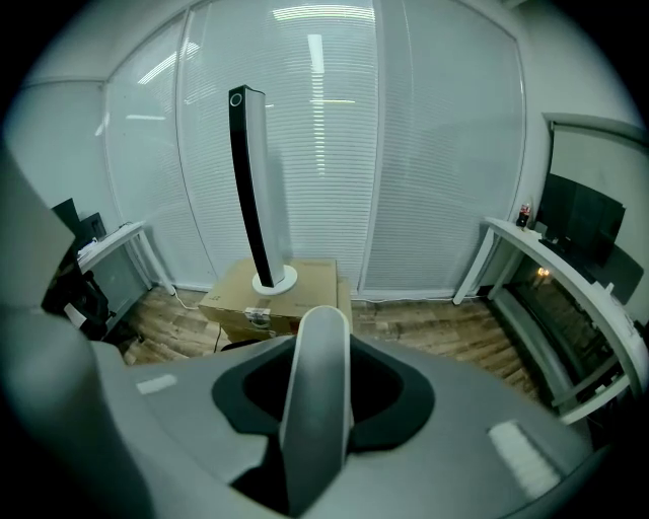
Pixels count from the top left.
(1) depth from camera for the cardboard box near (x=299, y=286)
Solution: 0.758 metres
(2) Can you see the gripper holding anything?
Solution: Nothing clearly visible
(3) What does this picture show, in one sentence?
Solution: It shows a fisheye view of an office-like room where a tall, narrow device stands on a cardboard box between two white desks.
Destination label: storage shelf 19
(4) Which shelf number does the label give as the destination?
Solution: The label says it should go to storage shelf 19.
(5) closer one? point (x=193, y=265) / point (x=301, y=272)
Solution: point (x=301, y=272)
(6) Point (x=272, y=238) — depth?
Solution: 0.639 metres
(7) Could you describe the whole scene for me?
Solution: A wide fisheye view shows a room with a wood-look floor and large glass panels with closed blinds behind them. A tall, slim black and white device on a round white base stands on a cardboard box in the middle. White desks stand on both sides, with a dark monitor on the right one, and smooth grey parts of the equipment fill the foreground.
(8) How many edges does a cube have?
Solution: Twelve edges
